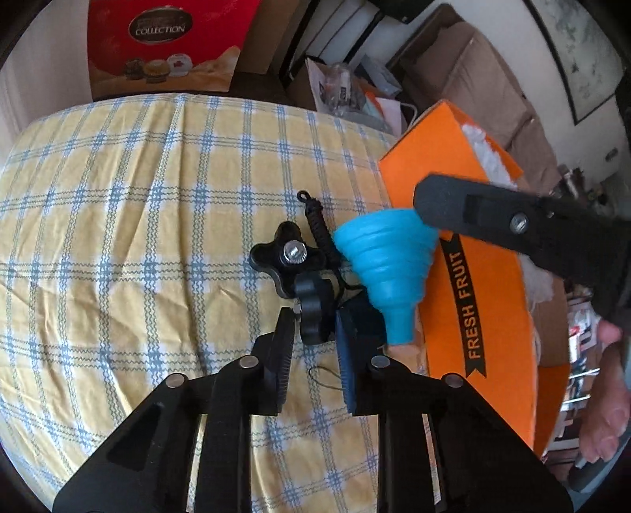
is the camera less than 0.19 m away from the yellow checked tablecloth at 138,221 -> yes
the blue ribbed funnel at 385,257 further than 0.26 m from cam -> no
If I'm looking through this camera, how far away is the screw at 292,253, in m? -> It's 0.130 m away.
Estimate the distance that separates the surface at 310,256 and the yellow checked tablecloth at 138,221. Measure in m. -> They're about 0.102 m apart.
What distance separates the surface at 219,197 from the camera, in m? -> Roughly 0.138 m from the viewpoint.
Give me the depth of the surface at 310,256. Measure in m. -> Maybe 0.138 m.
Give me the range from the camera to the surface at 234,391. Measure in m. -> That's 0.063 m.
